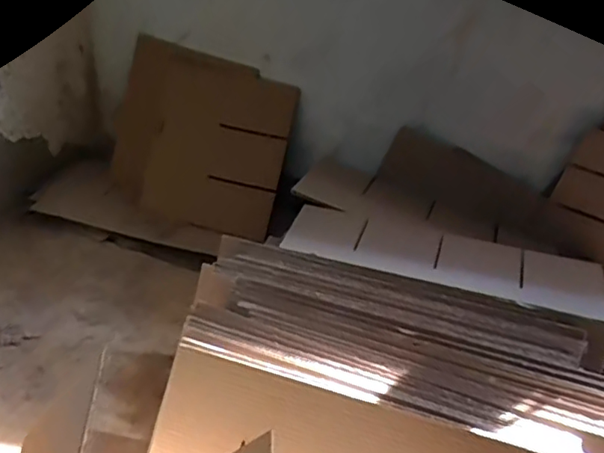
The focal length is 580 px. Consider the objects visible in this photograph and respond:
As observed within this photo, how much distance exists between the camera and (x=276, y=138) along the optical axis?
2.651 ft

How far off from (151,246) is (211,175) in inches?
5.20

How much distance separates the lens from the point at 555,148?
25.81 inches

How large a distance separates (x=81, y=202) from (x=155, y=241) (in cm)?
14.1

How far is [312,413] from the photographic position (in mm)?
478

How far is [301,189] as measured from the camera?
712 millimetres

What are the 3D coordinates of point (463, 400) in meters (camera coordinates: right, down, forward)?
(0.135, 0.145, 0.480)

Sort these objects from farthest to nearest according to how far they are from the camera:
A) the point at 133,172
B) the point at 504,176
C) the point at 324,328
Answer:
the point at 133,172
the point at 504,176
the point at 324,328

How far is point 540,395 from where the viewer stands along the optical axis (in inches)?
19.08

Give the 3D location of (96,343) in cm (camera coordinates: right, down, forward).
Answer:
(-23.0, 13.1, 64.4)

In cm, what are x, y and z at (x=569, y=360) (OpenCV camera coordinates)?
(23.5, 11.8, 50.6)

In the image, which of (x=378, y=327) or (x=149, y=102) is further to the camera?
(x=149, y=102)

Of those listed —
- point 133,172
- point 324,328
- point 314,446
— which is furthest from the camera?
point 133,172

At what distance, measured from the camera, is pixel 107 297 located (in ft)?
2.39

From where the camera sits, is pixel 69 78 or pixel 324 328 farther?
pixel 69 78

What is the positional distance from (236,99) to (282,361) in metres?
0.43

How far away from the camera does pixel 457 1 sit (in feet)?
2.32

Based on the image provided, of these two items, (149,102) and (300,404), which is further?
(149,102)

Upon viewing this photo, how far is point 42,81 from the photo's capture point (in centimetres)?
83.2

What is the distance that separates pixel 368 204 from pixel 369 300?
0.20m

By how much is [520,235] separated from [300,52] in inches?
16.59

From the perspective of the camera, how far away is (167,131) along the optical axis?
2.727 ft

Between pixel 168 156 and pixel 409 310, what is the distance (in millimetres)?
452
